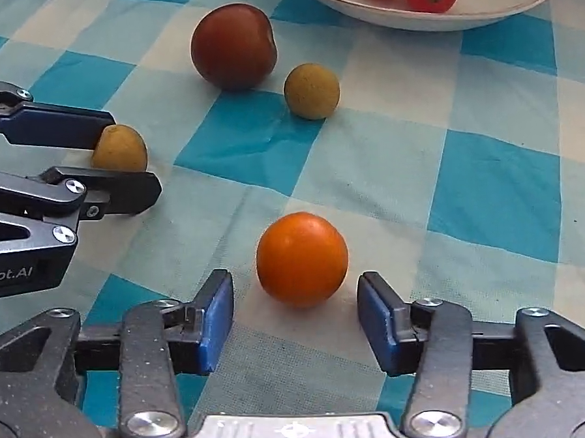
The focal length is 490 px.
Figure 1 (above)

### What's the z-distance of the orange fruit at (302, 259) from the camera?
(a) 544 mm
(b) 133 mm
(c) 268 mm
b

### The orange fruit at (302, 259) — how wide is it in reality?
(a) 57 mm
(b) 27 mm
b

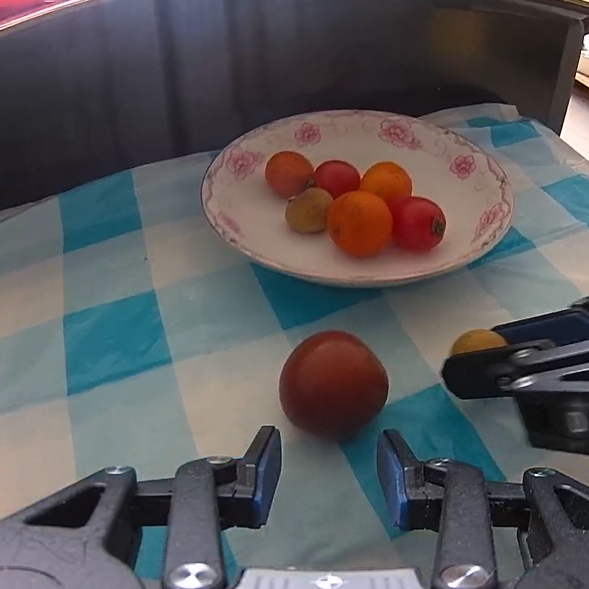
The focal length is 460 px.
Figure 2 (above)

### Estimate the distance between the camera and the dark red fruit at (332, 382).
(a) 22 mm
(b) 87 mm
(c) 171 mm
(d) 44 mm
c

